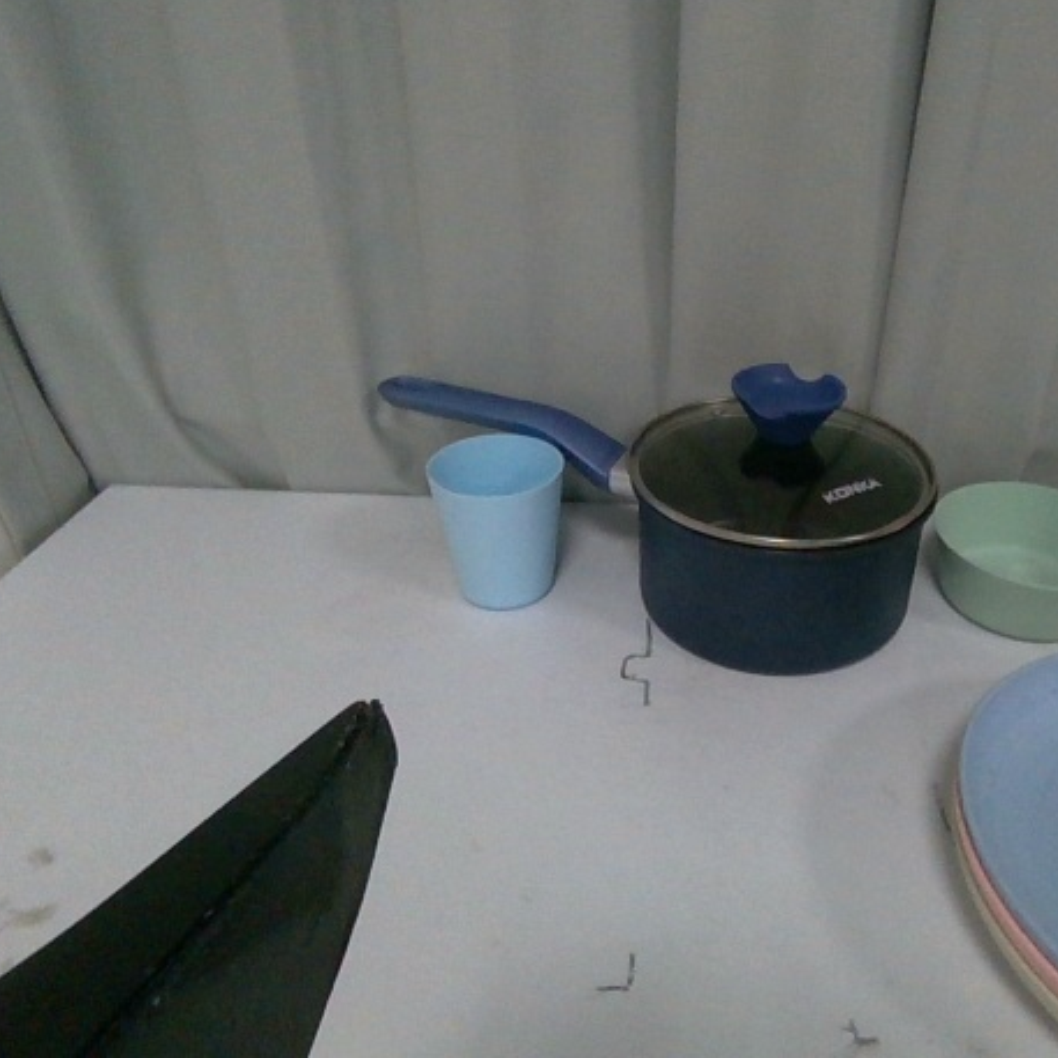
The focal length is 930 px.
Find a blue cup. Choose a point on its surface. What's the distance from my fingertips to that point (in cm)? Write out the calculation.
Where the fingertips would meet: pixel (747, 710), depth: about 10.2 cm
Blue cup: pixel (494, 549), depth: about 51.9 cm
Forward = object depth - fingertip depth = 51.9 - 10.2 = 41.7 cm
Right of the fingertips: about -10.5 cm
Down from the fingertips: about -0.2 cm
Straight-line distance = sqrt(forward^2 + right^2 + down^2) = sqrt(41.7^2 + (-10.5)^2 + (-0.2)^2) = 43.0 cm
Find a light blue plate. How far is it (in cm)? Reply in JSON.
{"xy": [1054, 739], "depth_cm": 43.7}
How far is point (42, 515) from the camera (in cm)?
61.2
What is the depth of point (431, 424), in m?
0.610
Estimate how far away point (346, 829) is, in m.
0.088
